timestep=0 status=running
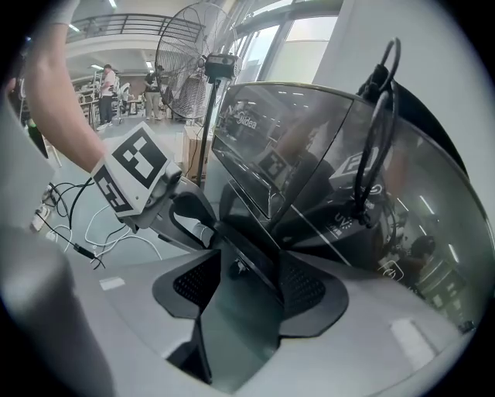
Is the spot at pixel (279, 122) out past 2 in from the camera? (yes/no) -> yes
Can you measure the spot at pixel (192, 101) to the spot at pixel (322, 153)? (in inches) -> 146 in
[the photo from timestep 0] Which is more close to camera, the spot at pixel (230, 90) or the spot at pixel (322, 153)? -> the spot at pixel (322, 153)
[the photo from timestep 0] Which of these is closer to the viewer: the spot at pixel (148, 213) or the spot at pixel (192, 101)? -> the spot at pixel (148, 213)
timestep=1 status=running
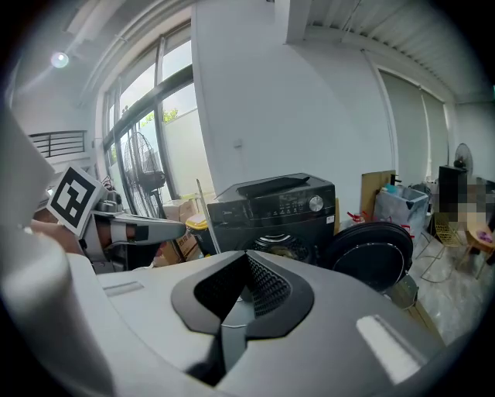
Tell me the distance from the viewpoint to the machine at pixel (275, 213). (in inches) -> 18 in
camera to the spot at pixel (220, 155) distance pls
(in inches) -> 46 in
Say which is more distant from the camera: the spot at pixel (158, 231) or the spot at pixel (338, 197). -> the spot at pixel (338, 197)
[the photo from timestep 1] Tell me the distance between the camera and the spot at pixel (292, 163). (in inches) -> 42 in
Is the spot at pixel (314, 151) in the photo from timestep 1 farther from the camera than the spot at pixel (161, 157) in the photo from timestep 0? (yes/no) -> yes
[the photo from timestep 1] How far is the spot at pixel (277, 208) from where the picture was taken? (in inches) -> 18 in
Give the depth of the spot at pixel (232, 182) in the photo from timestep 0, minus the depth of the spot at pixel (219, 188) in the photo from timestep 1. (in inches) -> -44 in
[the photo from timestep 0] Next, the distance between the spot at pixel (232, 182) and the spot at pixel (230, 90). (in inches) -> 6 in
